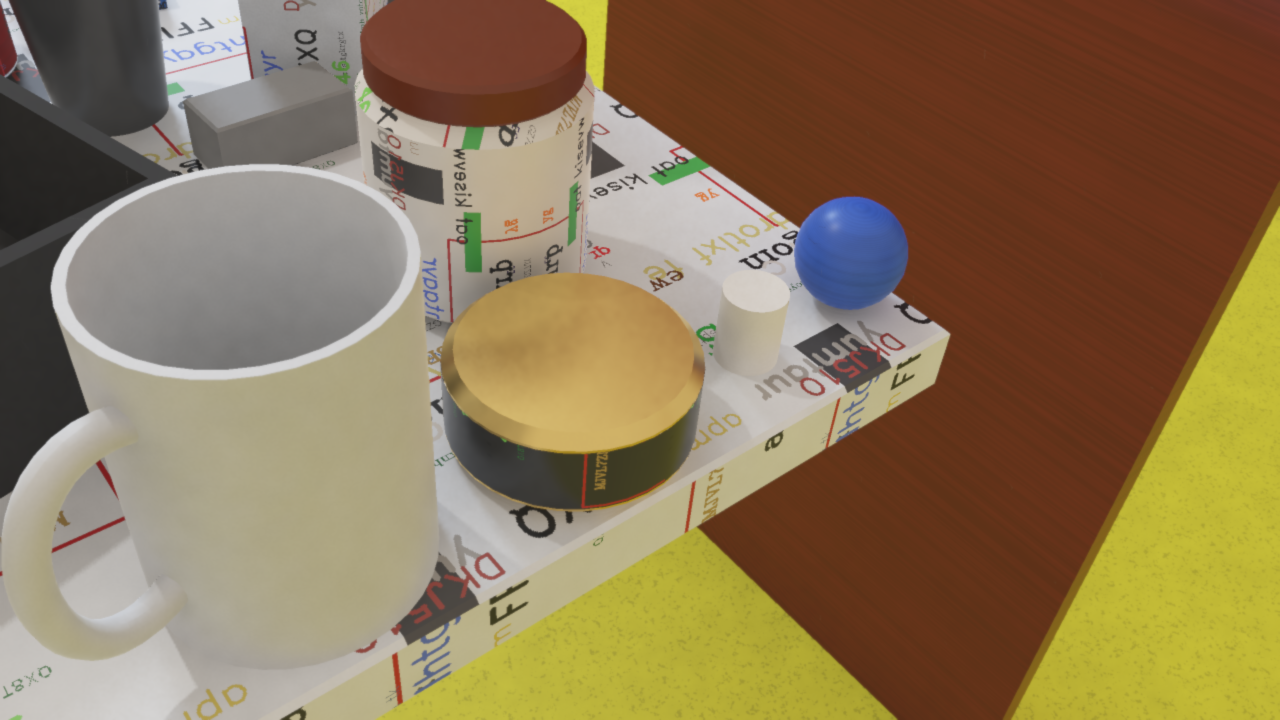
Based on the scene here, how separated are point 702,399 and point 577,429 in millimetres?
76

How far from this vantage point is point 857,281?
42.9cm

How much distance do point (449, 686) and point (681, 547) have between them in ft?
0.866

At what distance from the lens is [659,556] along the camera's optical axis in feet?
3.731

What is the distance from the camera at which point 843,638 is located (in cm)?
103.9

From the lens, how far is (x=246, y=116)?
0.476 meters

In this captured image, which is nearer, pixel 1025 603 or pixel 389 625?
pixel 389 625

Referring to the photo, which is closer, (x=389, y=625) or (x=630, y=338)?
(x=389, y=625)

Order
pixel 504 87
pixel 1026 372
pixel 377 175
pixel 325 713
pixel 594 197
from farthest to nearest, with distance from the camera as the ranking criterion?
pixel 1026 372 > pixel 594 197 > pixel 377 175 > pixel 504 87 > pixel 325 713

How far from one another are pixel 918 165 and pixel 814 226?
0.353 m

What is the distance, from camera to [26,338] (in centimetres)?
33.9

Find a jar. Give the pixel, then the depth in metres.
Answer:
(479, 139), 0.376 metres

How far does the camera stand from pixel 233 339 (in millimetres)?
340

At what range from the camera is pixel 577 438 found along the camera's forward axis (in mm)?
347

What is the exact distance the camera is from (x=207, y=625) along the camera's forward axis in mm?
310

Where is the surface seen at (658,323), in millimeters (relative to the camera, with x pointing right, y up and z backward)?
(6, 12, -387)

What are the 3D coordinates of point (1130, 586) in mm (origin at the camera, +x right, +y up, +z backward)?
(482, -222, -1151)

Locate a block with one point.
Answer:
[272,119]

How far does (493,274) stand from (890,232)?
0.477 feet
